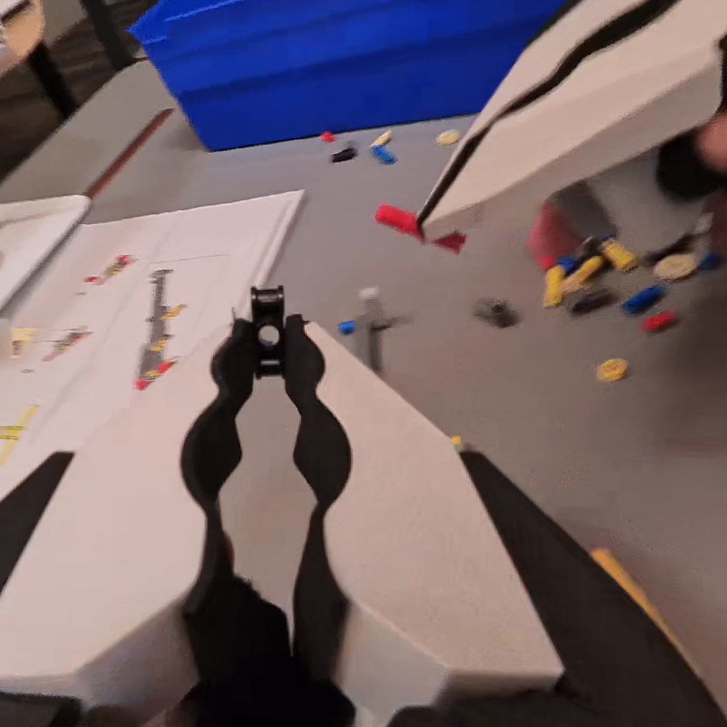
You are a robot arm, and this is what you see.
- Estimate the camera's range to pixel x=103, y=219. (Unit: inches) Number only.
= 18.1
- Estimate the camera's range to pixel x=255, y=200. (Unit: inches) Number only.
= 16.0
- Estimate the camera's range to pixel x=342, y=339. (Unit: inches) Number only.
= 11.6
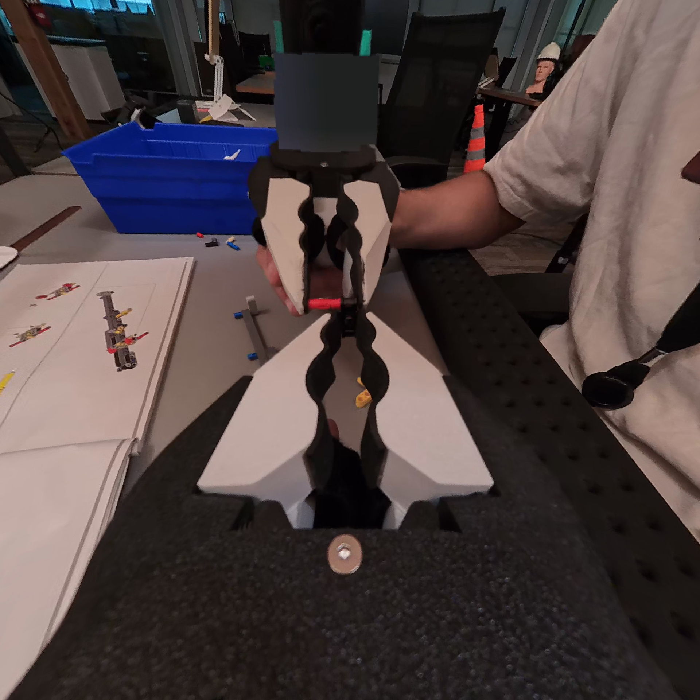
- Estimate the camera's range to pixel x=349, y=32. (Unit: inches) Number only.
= 6.3
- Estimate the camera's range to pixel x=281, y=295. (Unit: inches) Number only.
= 7.9
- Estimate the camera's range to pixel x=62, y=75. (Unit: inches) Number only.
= 116.0
